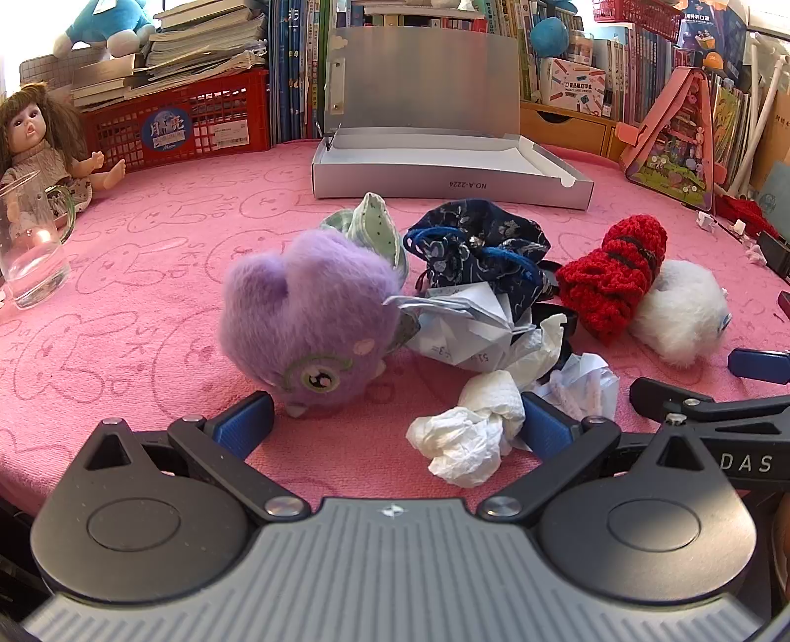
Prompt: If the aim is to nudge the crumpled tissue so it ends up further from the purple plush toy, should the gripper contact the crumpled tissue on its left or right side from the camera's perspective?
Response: left

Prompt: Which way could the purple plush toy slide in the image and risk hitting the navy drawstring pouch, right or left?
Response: right

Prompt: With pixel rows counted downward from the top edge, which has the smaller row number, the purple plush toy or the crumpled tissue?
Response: the purple plush toy

